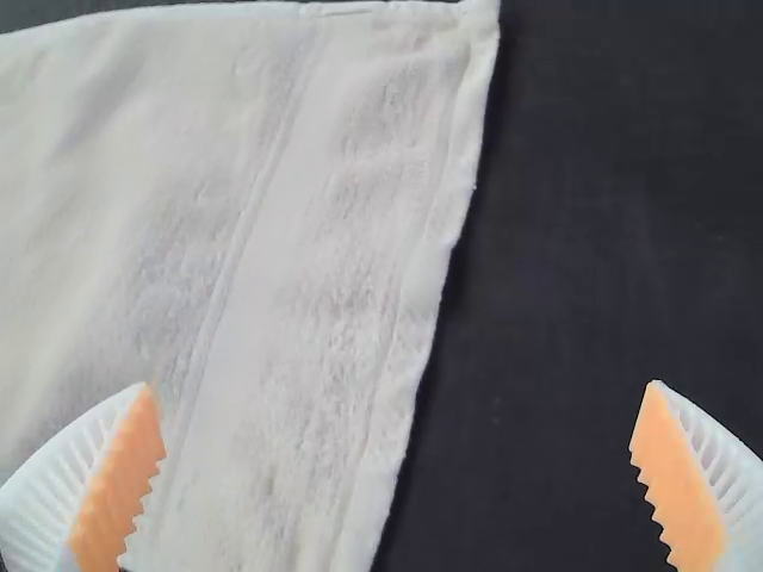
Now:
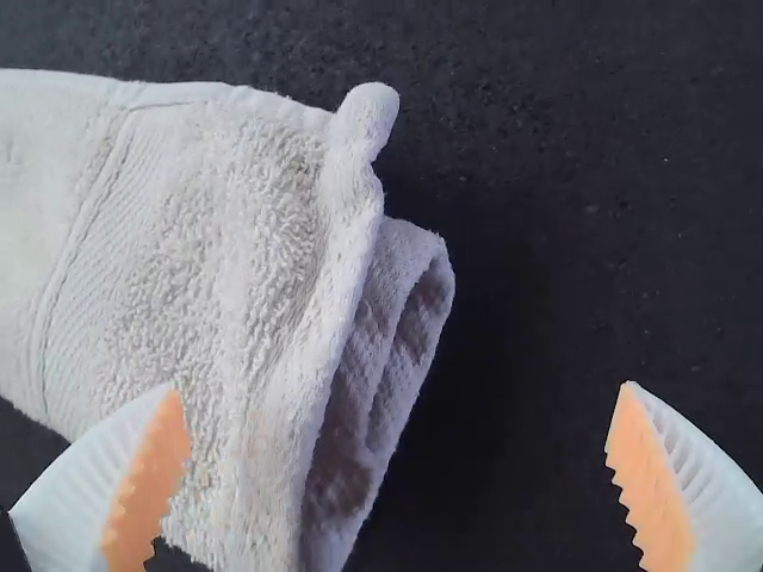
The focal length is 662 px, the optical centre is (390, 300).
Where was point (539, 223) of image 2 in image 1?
[465, 415]
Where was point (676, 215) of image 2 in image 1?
[557, 400]
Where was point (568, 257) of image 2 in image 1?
[485, 435]
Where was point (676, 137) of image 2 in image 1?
[556, 348]
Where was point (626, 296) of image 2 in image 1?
[525, 456]
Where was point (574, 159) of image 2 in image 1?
[486, 370]
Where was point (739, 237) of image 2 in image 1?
[602, 409]
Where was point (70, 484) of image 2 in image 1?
on the gripper
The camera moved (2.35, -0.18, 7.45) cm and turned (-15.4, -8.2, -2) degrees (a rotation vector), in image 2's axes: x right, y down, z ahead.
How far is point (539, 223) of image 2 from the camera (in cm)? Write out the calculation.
Match in image 1: (465, 415)
Lens distortion: small
Corrected for the turn = (465, 415) rotated by (15.4, 8.2, 2) degrees = (561, 240)
Parallax in x = 561 - 539 = 22 px
Pixels from centre = 561 - 390 = 171 px
Depth = (focal length * move right - pixels from centre * move ahead) / parallax = (662 * 2.35 - 171 * 7.45) / 22 = (1555.7 - 1273.95) / 22 = 281.75 / 22 = 12.8 cm
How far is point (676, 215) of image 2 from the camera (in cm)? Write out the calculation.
Match in image 1: (557, 400)
Lens distortion: too large to triangulate
Depth by eye ≈ 13.1 cm
